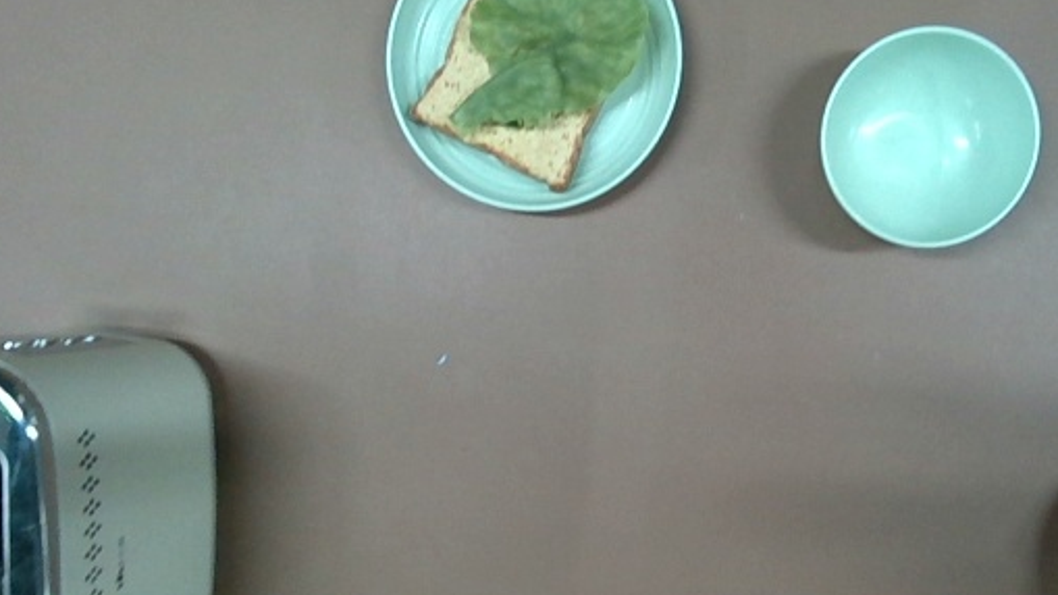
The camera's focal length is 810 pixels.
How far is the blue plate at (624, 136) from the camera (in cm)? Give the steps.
Real span: about 19.7 cm
Opposite edges: (387, 58), (680, 58)
Apparent span = 680 - 387 = 293 px
Distance = focal length * real span / apparent span = 810 * 19.7 / 293 = 54.5 cm
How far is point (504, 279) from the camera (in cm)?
57.0
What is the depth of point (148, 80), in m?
0.568
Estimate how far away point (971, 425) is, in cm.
56.5
